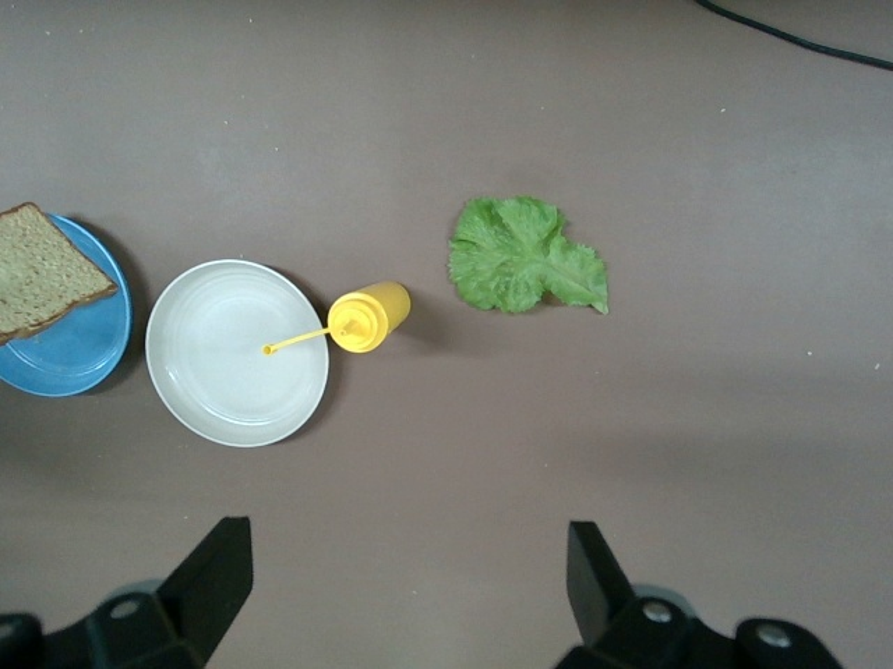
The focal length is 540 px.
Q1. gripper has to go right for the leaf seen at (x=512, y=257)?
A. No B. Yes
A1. B

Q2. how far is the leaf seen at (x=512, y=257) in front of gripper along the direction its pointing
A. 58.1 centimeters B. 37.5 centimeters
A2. B

